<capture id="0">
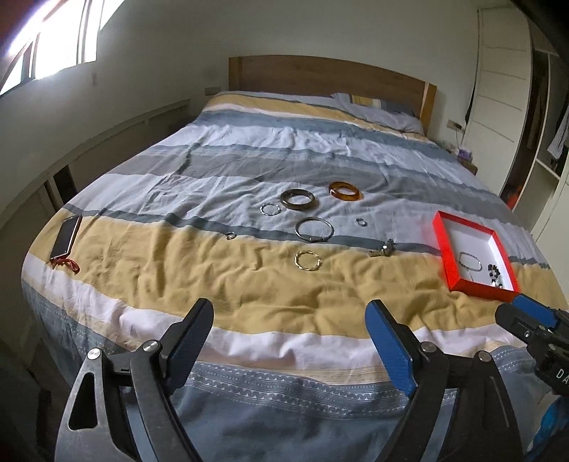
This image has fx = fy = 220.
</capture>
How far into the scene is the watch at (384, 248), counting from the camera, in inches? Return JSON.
{"estimate_in": 14.5}
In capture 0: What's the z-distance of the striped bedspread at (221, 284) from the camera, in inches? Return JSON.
{"estimate_in": 11.8}
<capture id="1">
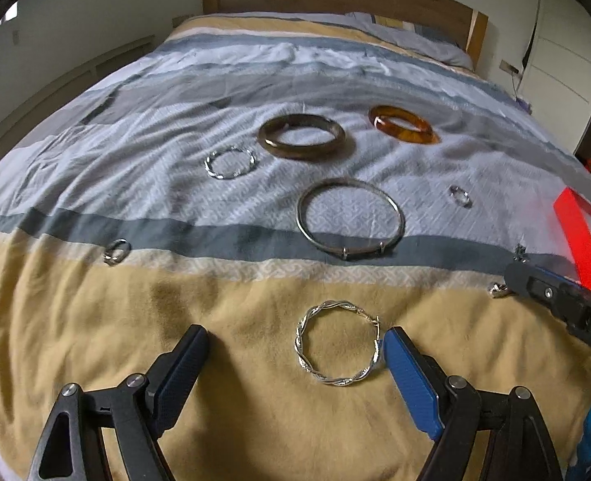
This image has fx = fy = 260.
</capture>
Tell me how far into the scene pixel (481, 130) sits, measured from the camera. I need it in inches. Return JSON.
{"estimate_in": 11.9}
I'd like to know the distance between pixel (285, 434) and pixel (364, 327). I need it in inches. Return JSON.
{"estimate_in": 2.4}
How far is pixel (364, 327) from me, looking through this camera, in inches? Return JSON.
{"estimate_in": 4.4}
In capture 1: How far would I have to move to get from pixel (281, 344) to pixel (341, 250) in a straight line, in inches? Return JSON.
{"estimate_in": 2.5}
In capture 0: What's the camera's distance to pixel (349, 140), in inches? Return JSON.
{"estimate_in": 35.7}
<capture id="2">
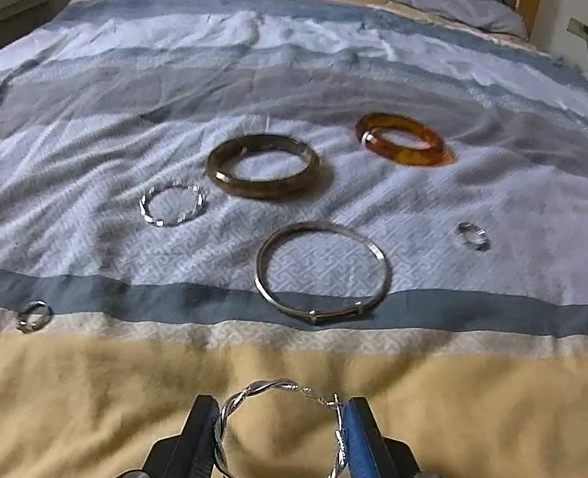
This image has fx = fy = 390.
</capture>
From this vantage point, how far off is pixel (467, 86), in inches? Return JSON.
{"estimate_in": 19.9}
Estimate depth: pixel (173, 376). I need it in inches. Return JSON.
{"estimate_in": 5.8}
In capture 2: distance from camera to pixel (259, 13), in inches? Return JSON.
{"estimate_in": 30.2}
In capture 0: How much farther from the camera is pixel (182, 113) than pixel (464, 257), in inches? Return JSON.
{"estimate_in": 51.2}
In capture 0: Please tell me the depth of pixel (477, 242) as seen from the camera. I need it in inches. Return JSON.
{"estimate_in": 16.1}
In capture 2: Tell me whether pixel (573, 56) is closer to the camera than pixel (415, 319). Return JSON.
{"estimate": false}
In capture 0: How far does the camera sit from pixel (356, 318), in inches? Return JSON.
{"estimate_in": 10.3}
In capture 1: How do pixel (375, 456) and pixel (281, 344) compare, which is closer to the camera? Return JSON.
{"estimate": "pixel (375, 456)"}
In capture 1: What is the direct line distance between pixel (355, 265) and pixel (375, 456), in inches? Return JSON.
{"estimate_in": 3.8}
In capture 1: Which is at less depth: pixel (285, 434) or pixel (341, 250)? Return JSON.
{"estimate": "pixel (285, 434)"}
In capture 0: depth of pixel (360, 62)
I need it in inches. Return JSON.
{"estimate_in": 51.6}
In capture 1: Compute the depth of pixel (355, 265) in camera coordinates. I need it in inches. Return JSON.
{"estimate_in": 5.3}
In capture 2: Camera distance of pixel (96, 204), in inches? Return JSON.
{"estimate_in": 8.7}
